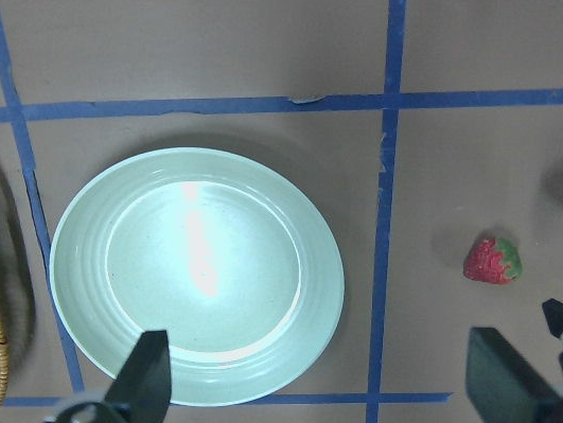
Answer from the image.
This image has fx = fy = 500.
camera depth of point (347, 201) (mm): 333
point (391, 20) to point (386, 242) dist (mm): 143
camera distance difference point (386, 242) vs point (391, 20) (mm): 53
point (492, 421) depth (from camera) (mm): 126
